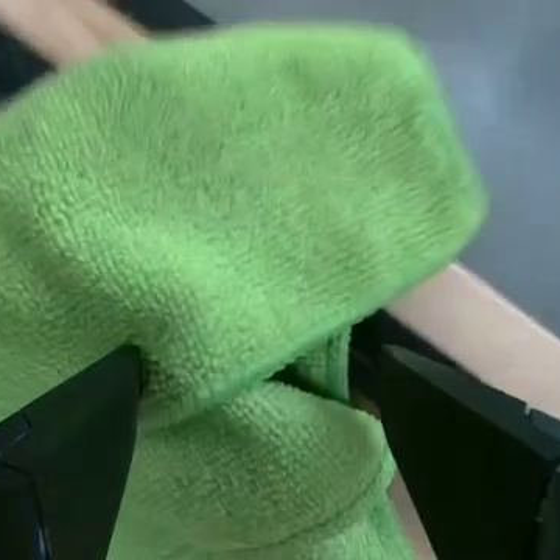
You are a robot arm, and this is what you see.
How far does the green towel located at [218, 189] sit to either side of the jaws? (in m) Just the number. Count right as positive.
-0.010
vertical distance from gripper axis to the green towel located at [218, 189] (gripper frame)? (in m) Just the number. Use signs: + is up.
+0.037
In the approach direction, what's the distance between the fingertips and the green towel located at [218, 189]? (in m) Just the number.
0.010
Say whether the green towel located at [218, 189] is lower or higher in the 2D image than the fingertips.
higher
